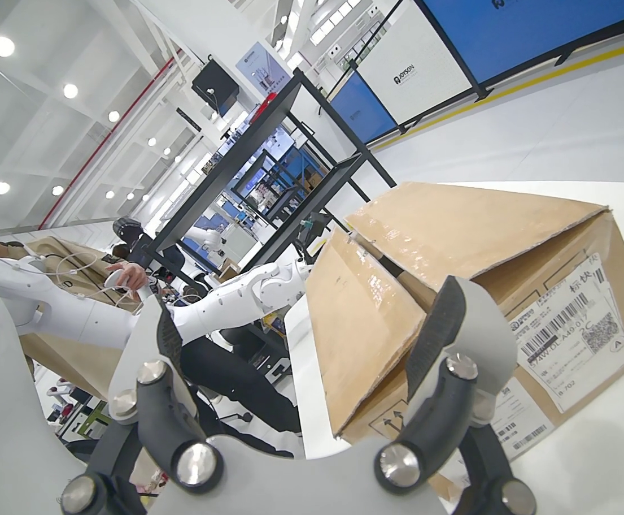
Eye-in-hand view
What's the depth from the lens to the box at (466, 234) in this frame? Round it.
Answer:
23 cm
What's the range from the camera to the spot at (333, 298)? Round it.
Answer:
34 cm
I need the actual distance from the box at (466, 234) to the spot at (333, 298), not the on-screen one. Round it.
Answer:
17 cm
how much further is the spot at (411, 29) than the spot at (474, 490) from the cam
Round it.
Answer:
249 cm
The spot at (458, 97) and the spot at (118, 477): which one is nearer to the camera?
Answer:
The spot at (118, 477)
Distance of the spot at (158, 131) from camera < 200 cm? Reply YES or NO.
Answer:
NO
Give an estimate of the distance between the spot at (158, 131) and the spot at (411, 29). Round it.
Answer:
471 cm
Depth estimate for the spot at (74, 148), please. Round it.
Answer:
461 cm
